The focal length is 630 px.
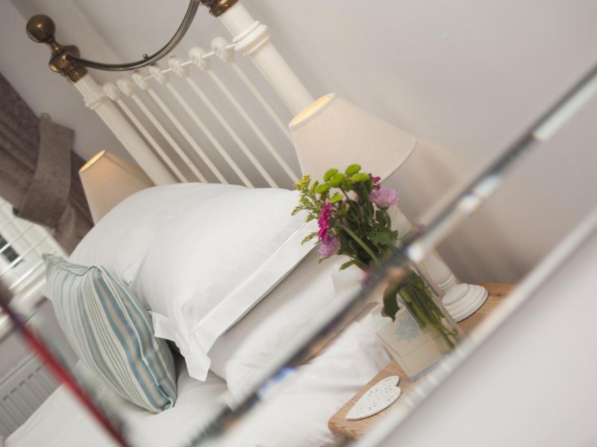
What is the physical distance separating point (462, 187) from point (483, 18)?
22.9 inches

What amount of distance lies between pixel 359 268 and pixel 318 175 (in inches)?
10.8

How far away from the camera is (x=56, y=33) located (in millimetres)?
1783

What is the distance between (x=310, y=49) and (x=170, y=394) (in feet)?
2.05

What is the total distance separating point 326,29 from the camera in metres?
1.06

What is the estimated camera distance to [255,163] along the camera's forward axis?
4.47 ft

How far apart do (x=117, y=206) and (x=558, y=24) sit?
110 centimetres

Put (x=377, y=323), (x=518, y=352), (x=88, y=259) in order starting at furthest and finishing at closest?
(x=88, y=259)
(x=377, y=323)
(x=518, y=352)

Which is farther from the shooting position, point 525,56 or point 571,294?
point 525,56

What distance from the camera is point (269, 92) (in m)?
1.29

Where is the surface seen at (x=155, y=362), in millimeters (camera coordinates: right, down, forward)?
(-207, 203, 918)

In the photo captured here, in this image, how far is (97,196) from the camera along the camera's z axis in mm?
1671

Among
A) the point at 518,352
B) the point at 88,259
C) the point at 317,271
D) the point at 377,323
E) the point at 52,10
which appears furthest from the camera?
the point at 52,10

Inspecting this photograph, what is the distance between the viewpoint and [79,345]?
1.36ft

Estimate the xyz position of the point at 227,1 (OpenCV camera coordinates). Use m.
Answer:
(-0.12, -0.39, 1.10)

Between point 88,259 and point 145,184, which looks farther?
point 145,184

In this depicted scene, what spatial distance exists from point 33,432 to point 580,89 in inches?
20.1

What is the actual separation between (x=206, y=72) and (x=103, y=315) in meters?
0.81

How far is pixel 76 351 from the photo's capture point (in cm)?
36

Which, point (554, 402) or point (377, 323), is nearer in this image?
point (554, 402)

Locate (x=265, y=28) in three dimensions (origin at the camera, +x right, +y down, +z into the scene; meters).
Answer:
(-0.06, -0.34, 1.09)

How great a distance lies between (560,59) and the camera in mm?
679

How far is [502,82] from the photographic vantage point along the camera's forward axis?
0.76 metres
